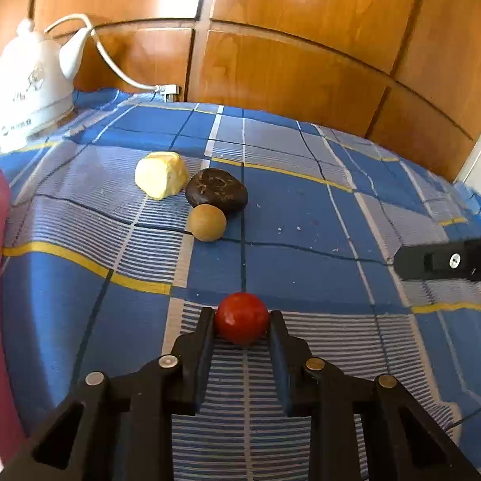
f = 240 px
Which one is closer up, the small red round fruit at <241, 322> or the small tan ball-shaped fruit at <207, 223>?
the small red round fruit
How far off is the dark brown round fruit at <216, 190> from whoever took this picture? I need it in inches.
6.5 inches
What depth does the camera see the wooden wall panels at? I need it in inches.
13.4 inches
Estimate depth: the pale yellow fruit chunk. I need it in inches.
6.5 inches
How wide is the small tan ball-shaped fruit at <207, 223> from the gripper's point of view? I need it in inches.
1.0 inches
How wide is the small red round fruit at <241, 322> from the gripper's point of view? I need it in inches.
1.0 inches
